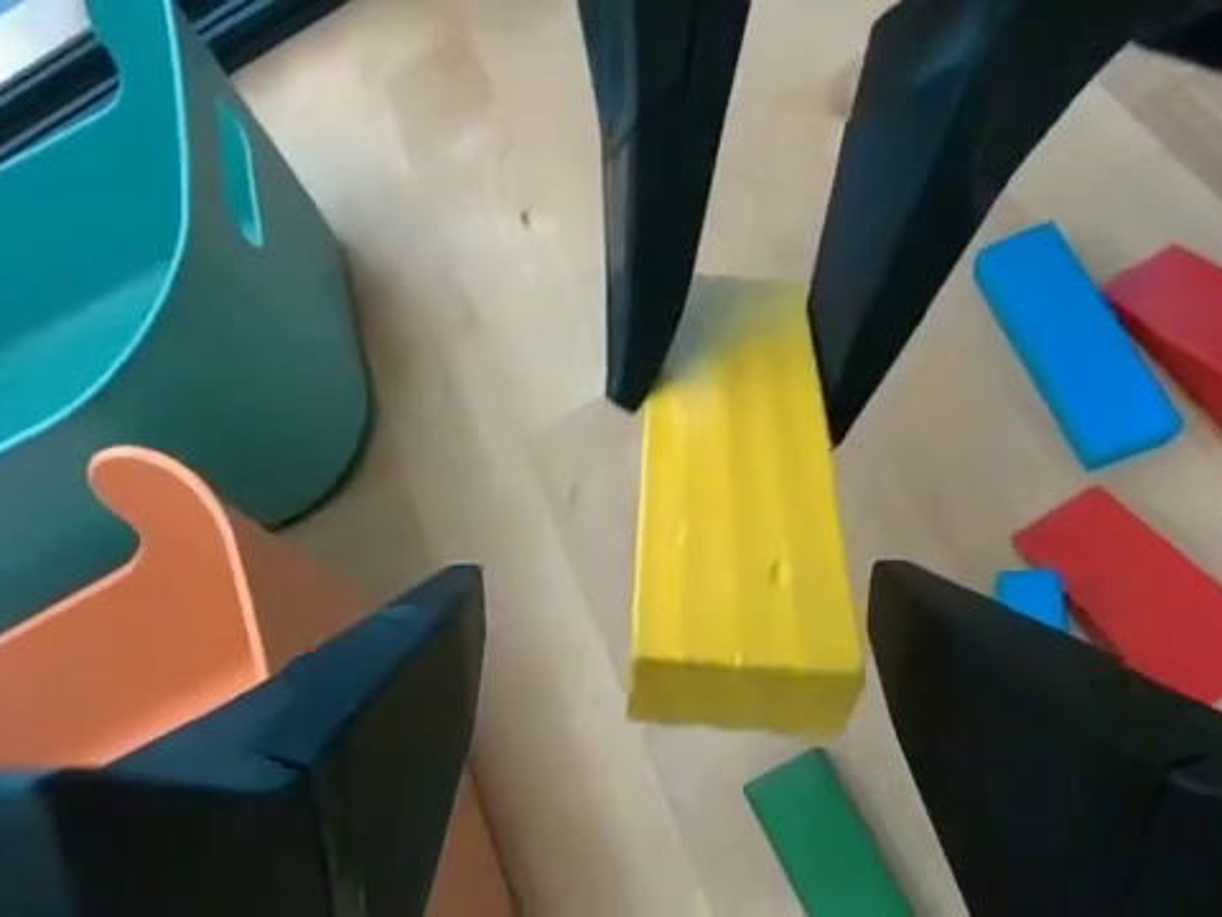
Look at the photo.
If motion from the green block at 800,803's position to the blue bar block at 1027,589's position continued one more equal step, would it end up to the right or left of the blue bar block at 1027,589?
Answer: Right.
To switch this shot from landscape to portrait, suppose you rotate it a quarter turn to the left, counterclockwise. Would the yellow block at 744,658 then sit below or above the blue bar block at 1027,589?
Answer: Below.
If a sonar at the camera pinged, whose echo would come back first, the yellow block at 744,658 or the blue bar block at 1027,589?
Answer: The yellow block.
